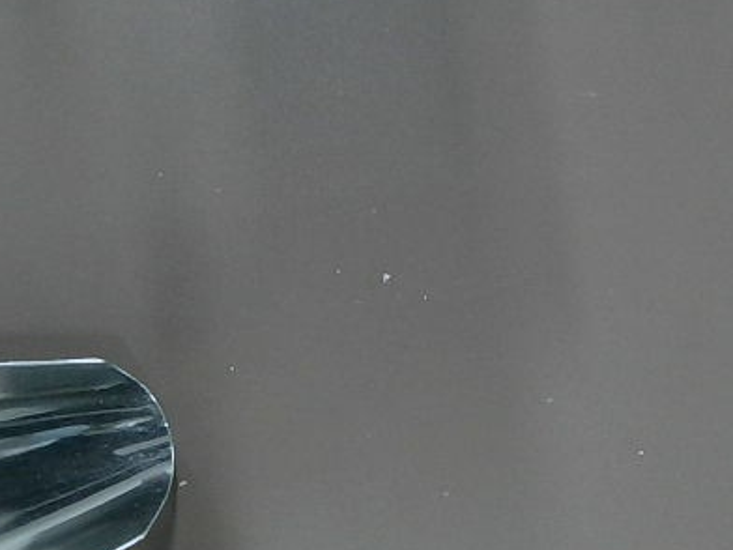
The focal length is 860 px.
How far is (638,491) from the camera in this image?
0.341 meters

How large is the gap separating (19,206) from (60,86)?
0.170ft

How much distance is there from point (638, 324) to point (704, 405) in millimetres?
41

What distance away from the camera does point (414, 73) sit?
0.358 meters

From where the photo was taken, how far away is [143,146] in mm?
352

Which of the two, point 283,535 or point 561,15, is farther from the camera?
point 561,15

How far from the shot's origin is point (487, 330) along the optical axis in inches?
13.65

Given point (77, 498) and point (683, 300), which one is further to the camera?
point (683, 300)

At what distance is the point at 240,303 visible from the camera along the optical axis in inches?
13.62

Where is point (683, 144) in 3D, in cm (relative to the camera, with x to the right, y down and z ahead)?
(12.7, -5.2, 35.7)

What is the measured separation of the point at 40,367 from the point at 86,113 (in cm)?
10.6

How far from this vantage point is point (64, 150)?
13.84 inches

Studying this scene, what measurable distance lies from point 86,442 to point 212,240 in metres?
0.094

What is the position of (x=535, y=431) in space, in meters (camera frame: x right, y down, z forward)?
(0.067, 0.062, 0.343)

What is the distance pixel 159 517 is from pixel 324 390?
83 mm

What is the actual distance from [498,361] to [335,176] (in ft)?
0.325

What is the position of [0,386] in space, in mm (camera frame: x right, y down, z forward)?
(-139, 42, 322)

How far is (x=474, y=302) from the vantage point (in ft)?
1.141

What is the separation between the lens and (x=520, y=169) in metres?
0.354

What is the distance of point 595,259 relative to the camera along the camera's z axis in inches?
13.81

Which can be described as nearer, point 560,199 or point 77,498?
point 77,498
